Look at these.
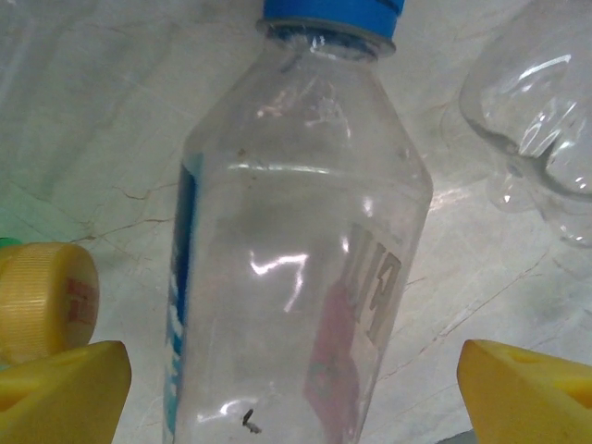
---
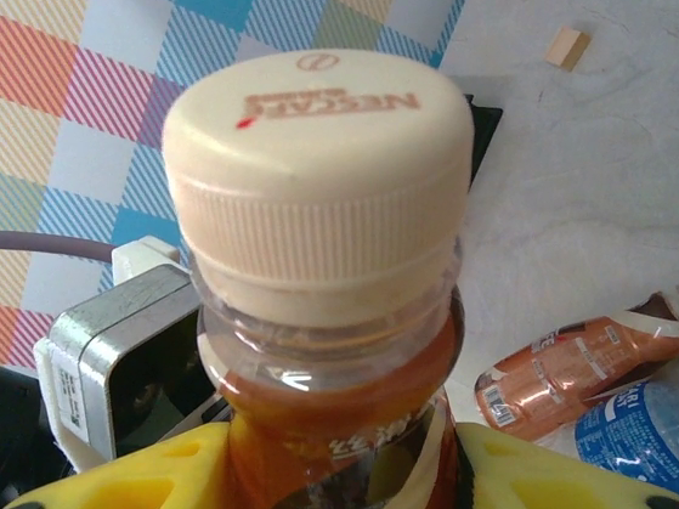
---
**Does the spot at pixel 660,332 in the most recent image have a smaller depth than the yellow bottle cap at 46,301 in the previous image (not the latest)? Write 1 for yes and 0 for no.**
0

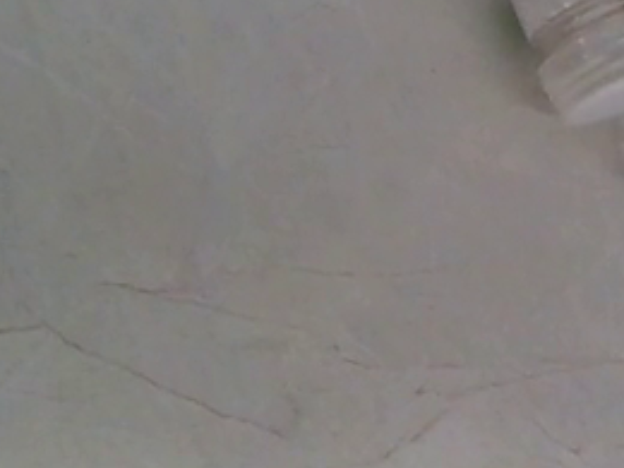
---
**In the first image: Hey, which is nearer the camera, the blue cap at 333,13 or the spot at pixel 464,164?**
blue cap at 333,13

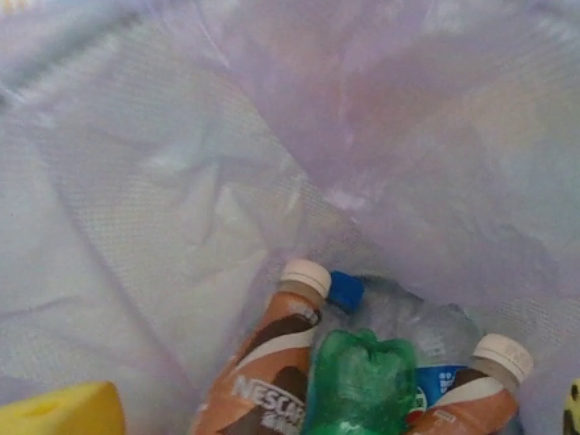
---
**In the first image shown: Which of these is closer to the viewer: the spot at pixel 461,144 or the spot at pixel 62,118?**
spot at pixel 62,118

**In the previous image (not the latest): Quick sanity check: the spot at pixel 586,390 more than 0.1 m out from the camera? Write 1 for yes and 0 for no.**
1

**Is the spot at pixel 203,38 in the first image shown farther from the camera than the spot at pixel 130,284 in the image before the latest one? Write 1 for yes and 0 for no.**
0

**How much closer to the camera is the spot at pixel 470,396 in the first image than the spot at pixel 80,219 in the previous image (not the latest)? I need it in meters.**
0.143

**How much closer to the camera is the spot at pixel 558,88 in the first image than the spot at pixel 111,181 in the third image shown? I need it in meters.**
0.152

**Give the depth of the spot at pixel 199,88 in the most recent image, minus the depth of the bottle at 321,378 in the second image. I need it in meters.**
0.138

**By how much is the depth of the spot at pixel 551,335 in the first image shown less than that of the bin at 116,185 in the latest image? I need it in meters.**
0.049

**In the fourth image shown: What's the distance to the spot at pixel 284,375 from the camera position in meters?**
0.283

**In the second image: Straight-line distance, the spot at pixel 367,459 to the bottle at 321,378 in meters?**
0.016

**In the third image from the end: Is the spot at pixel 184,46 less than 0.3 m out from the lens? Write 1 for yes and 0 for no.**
0

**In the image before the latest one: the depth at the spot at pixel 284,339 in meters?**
0.237

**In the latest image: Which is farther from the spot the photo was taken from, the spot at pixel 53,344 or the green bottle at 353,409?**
green bottle at 353,409

